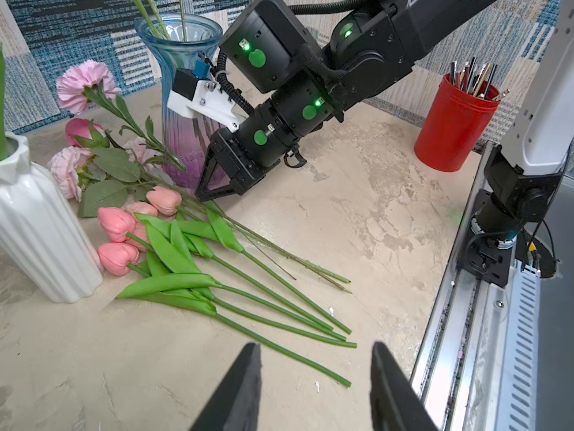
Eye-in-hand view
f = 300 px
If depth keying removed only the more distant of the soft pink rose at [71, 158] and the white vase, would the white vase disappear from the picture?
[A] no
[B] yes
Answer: [A]
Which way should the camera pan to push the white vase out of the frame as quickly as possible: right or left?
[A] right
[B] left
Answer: [A]
